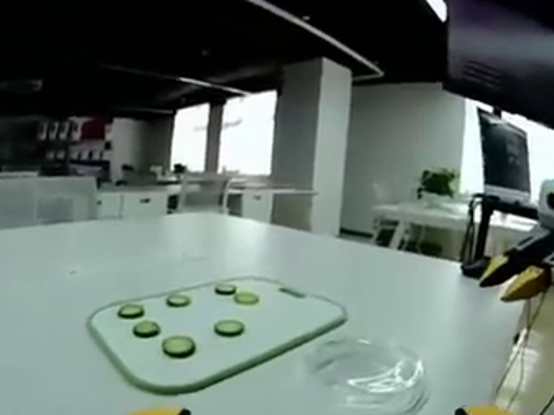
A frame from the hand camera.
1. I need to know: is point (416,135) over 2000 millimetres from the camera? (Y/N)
Y
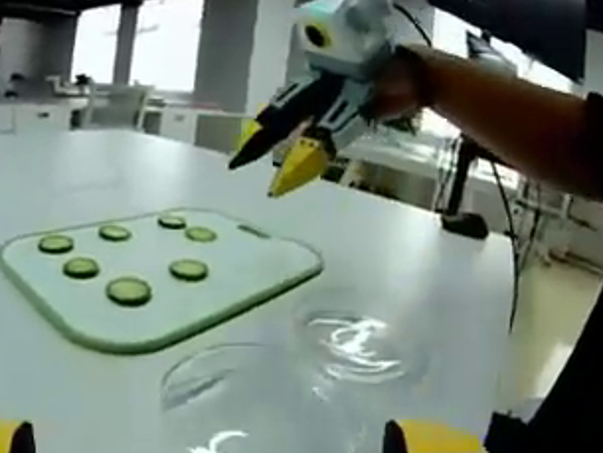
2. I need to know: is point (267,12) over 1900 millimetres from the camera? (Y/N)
Y
